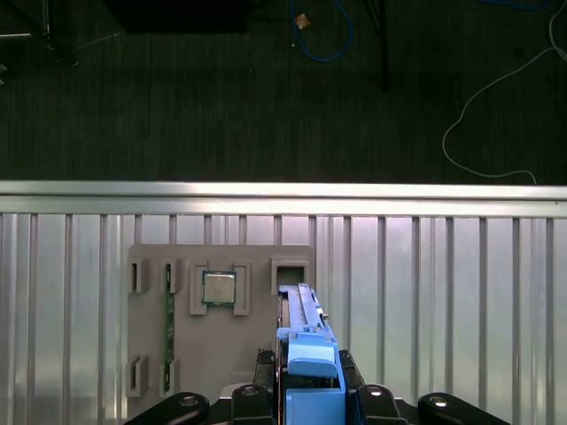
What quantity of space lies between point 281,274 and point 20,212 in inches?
11.96

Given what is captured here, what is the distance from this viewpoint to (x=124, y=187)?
395 mm

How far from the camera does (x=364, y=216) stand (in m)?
0.40

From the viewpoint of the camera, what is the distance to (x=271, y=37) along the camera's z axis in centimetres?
122.0

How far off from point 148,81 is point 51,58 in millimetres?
343

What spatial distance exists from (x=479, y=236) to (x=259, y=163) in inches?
35.25

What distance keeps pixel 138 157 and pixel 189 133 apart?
0.19 m

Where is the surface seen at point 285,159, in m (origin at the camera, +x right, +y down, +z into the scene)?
(0.007, -0.197, 1.220)

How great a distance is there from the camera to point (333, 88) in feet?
4.03

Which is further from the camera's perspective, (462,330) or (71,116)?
(71,116)

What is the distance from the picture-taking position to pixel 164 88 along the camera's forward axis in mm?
1210

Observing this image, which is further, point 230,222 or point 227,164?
point 227,164

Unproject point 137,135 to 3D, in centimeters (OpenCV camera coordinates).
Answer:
(-50.5, -28.2, 120.6)

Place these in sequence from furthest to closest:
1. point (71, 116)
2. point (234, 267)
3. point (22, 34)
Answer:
point (71, 116), point (22, 34), point (234, 267)

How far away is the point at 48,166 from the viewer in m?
1.20

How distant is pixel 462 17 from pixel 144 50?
113.9cm

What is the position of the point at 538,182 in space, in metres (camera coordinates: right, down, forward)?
(0.921, -0.122, 1.254)

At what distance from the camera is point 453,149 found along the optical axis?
124.2 cm

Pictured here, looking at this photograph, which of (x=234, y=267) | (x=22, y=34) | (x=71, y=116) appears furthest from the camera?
(x=71, y=116)

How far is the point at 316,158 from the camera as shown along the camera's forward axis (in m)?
1.22

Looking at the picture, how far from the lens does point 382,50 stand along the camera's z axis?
1167mm

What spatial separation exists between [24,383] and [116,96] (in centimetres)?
105.5
